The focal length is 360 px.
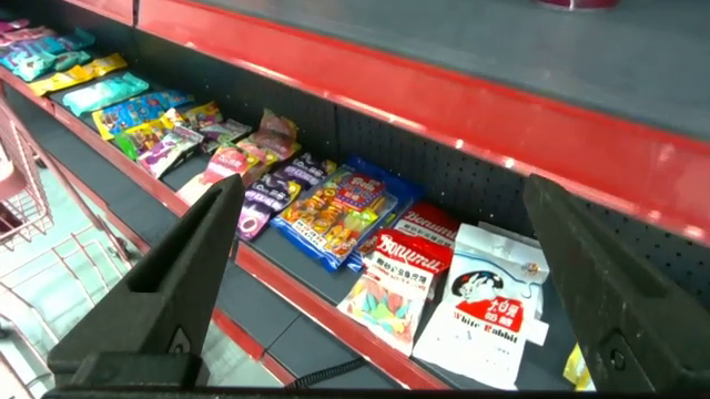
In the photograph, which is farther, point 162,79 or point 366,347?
point 162,79

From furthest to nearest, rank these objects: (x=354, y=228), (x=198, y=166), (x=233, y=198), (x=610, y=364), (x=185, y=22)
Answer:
(x=198, y=166) > (x=354, y=228) > (x=185, y=22) > (x=233, y=198) > (x=610, y=364)

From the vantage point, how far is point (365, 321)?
0.54 meters

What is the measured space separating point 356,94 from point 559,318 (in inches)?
19.64

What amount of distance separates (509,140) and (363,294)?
0.41 meters

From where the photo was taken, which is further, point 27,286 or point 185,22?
point 27,286

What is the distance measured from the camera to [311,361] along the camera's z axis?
2.989 feet

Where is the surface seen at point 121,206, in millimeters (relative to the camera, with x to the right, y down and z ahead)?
(-835, 24, 1310)

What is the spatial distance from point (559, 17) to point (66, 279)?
1531 mm

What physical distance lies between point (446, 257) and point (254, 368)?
0.70 m

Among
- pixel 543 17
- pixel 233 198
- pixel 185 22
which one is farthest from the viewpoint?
pixel 185 22

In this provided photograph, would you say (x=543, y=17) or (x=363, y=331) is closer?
(x=543, y=17)

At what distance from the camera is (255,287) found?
1052 mm

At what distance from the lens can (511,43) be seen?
23.4 centimetres

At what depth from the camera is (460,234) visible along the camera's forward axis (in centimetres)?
57.7

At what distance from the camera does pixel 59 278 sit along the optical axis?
1229mm

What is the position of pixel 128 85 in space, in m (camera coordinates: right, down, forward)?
(-0.667, -0.337, 1.076)

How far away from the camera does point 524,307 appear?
0.51 m

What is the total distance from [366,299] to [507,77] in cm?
41.9

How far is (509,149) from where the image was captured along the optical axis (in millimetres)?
200

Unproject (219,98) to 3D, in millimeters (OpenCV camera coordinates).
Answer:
(-376, -284, 1018)

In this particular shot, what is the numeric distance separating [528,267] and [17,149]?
2.798 ft

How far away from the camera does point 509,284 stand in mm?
528
